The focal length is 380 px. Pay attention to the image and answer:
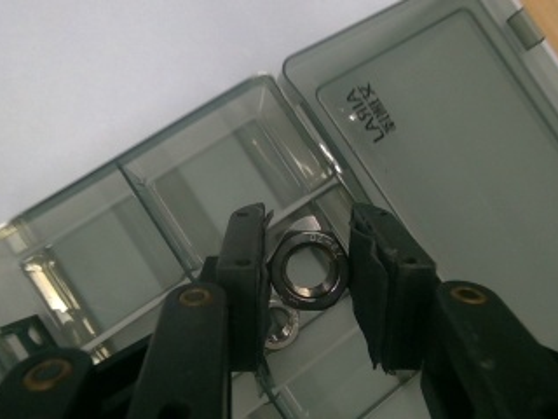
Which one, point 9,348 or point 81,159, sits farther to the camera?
point 81,159

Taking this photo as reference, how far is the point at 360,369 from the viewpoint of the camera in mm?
177

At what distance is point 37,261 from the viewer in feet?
0.53

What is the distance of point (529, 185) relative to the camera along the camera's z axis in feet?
0.62

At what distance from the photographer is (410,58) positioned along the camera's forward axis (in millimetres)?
182

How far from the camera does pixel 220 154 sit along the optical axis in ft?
0.58

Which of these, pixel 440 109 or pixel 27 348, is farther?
pixel 440 109

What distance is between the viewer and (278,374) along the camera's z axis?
171 millimetres

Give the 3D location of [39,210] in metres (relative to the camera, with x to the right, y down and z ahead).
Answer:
(-0.104, 0.000, 0.162)

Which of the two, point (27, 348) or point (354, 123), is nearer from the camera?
point (27, 348)

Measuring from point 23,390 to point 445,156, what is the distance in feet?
0.59

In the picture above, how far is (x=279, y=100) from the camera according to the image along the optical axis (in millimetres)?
150

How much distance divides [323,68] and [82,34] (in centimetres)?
11.3

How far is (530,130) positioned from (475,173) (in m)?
0.04

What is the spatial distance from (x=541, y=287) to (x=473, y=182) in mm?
63

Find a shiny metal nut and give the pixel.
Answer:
[309, 266]

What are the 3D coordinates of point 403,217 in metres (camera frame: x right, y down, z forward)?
(0.057, 0.004, 0.172)

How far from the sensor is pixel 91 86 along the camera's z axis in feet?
0.57
